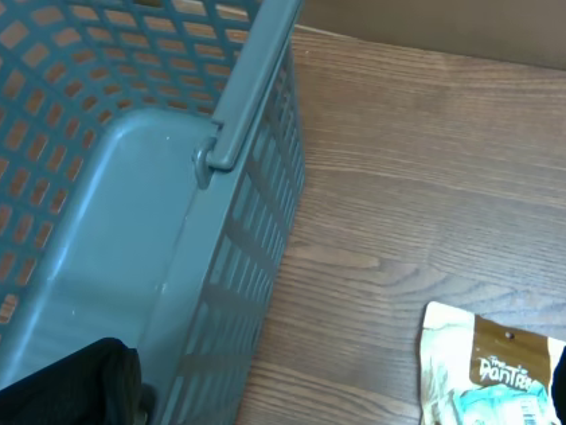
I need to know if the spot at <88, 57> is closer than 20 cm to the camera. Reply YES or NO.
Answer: NO
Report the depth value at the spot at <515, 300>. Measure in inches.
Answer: About 15.2 in
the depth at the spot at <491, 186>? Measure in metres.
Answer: About 0.425 m
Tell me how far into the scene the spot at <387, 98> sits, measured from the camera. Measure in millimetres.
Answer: About 481 mm
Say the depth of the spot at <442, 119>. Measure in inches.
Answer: About 18.1 in
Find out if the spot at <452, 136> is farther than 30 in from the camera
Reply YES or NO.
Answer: NO
